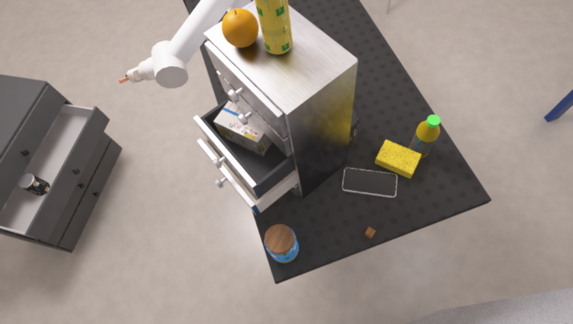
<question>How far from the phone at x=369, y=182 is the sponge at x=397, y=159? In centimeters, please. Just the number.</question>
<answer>9.7</answer>
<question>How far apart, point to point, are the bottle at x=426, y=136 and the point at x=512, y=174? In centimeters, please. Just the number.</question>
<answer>134.3</answer>
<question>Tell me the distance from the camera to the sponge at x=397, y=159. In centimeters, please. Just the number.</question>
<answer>95.4</answer>
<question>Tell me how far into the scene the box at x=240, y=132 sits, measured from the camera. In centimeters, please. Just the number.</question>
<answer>79.5</answer>
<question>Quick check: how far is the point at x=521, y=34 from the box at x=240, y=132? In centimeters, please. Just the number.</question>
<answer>235.4</answer>
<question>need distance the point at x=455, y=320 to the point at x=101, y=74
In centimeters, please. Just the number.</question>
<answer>262.2</answer>
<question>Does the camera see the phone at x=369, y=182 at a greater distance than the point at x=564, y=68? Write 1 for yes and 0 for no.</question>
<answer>0</answer>
